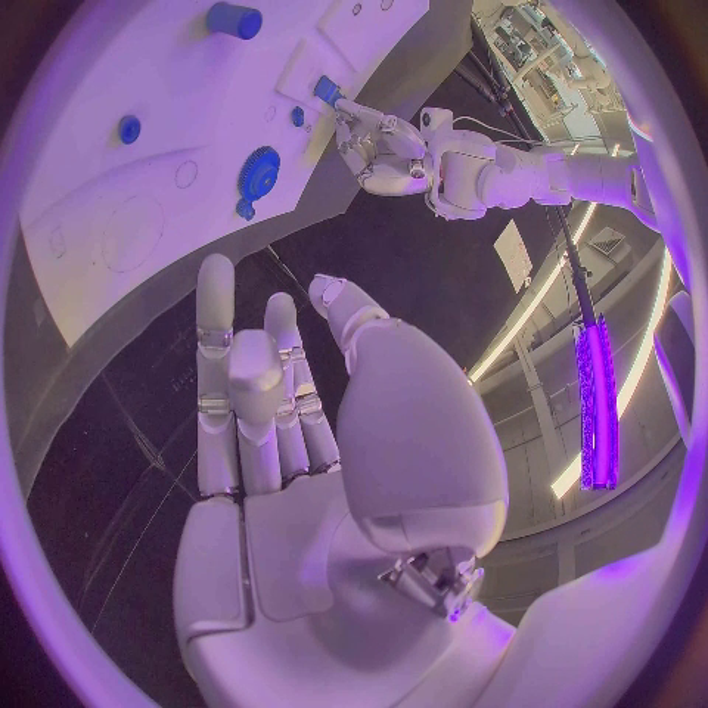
Input: So how far away from us is pixel (313, 151) in this picture? (in centimetres)
Output: 25.8 cm
Input: How far does pixel (491, 306) lie from the point of view of this shot? (in centimetres)
Output: 96.6 cm
Input: I need to know if pixel (275, 158) is closer than 30 cm to the camera.
Output: Yes
